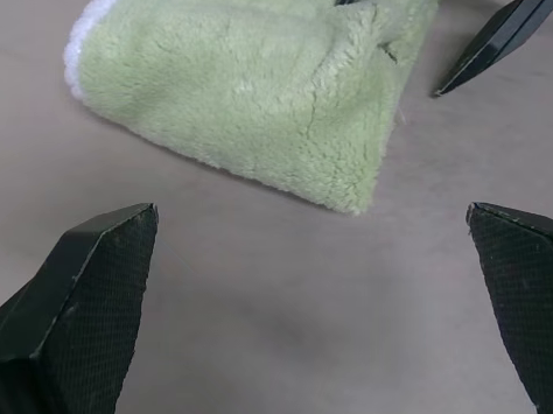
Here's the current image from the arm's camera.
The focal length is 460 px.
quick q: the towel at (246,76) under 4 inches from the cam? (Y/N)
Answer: N
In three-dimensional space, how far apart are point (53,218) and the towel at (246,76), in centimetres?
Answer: 8.1 centimetres
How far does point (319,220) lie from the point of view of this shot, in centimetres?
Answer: 16.1 centimetres
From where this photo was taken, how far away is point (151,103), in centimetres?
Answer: 16.2 centimetres
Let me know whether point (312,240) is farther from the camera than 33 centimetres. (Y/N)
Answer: N
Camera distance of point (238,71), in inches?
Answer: 6.1 inches
